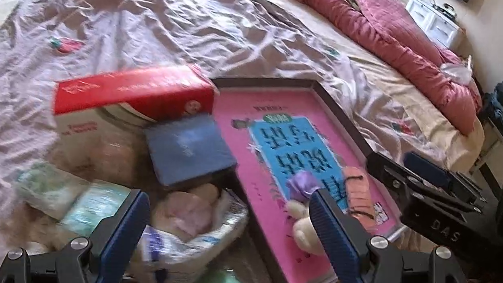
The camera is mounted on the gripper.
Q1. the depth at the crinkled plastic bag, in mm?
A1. about 163 mm

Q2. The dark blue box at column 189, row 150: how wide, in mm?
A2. about 73 mm

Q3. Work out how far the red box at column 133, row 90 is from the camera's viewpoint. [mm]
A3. about 237 mm

